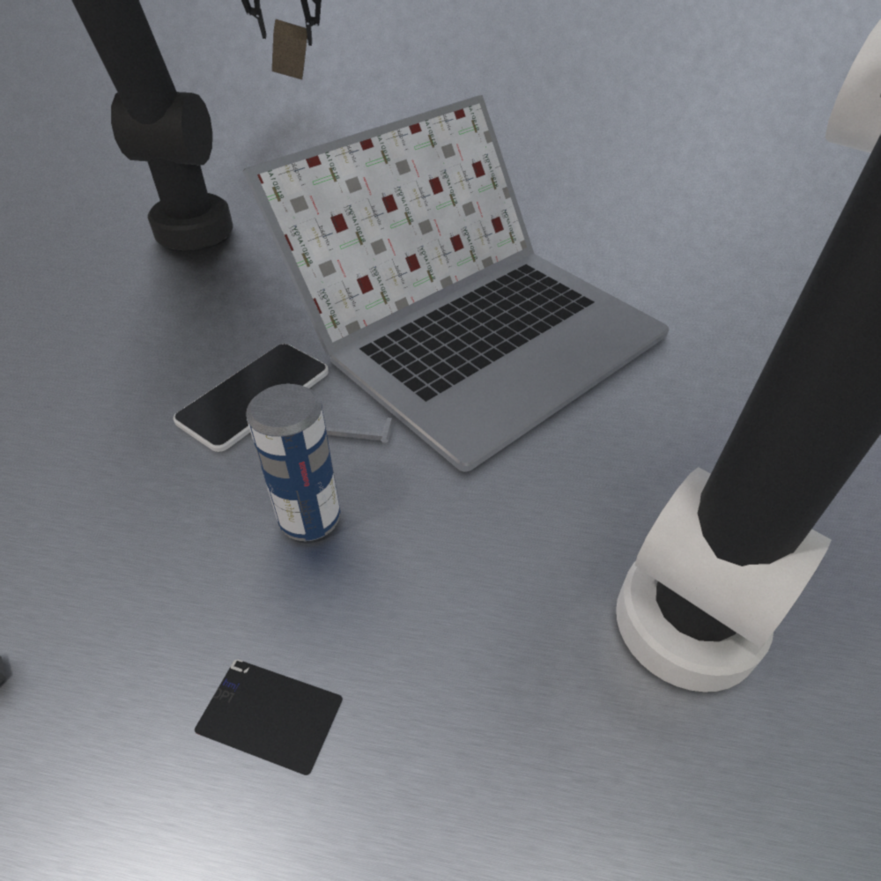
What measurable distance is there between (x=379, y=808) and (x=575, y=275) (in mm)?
645

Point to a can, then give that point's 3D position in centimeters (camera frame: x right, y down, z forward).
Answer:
(295,460), at (-10.4, 1.4, 45.4)

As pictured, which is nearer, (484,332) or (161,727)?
(161,727)

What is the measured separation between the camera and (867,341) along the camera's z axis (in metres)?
0.264

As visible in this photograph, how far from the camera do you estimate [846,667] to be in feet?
1.505

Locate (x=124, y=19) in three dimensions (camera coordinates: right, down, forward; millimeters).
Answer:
(-324, -432, 651)

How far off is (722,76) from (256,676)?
1.506 meters

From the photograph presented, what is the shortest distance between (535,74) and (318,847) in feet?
4.744

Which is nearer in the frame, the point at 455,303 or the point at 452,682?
the point at 452,682

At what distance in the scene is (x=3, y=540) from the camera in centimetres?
52.9

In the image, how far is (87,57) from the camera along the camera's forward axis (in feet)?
4.644

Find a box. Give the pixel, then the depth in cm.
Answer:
[289,48], 114.2 cm

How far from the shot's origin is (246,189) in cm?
97.5

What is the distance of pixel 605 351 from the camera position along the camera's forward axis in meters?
0.689

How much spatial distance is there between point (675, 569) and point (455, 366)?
13.47 inches

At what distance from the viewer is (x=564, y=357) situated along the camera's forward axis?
0.681 metres

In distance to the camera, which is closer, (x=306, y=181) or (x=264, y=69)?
(x=306, y=181)

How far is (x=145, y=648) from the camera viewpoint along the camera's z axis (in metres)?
0.464

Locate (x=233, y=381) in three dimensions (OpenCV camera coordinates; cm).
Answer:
(-21.4, -6.2, 65.7)
